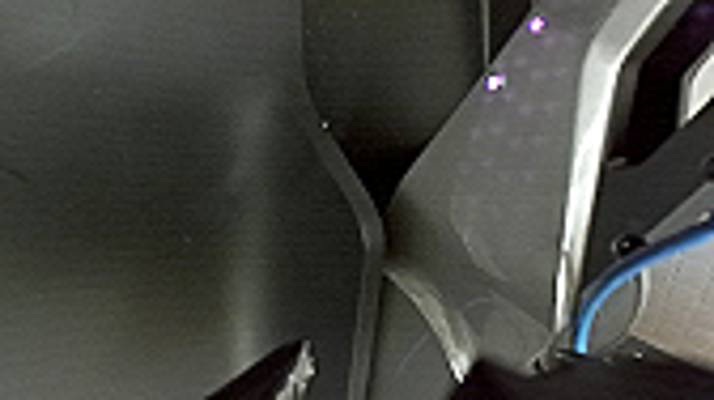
The depth of the spot at (384, 70) is 0.225m.
Relative to the camera, the spot at (529, 227) sits at a depth of 0.123m.
In the real scene, the spot at (274, 304) and the spot at (125, 44) are separated by 0.104m, point to point.
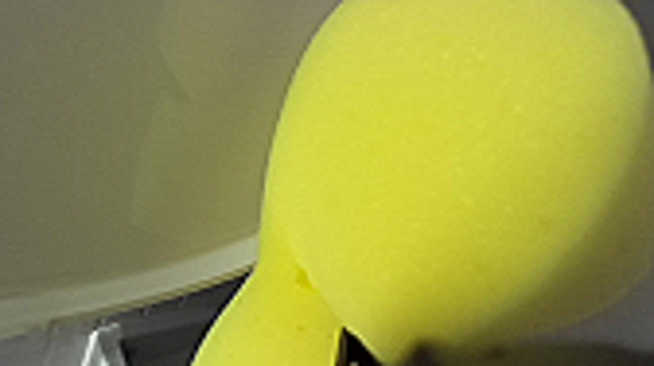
The depth of the spot at (173, 344) is 0.773m.
Relative to the camera, the spot at (99, 235) sits at a depth of 0.179m.
In the real scene, the spot at (254, 181) and the spot at (247, 247) are separated by 0.046m, point to point.
